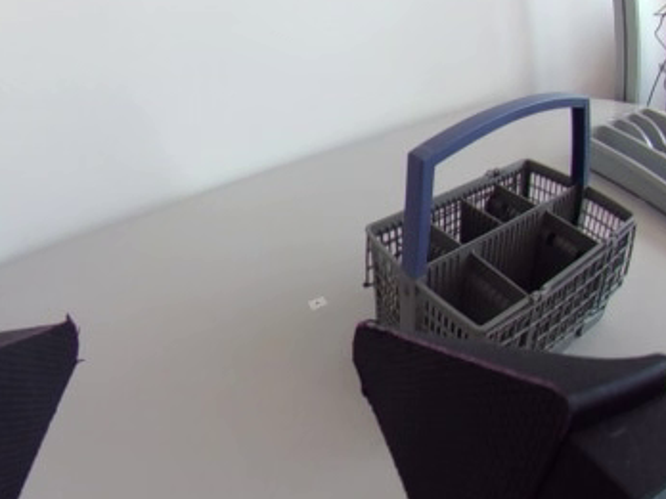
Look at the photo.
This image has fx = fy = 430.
In camera coordinates, the surface at column 429, row 473 has a depth of 3 inches.
The camera depth at the surface at column 272, row 100 is 29 inches.
Of the surface at column 464, row 404 and the surface at column 370, row 452, the more distant from the viewpoint is the surface at column 370, row 452.
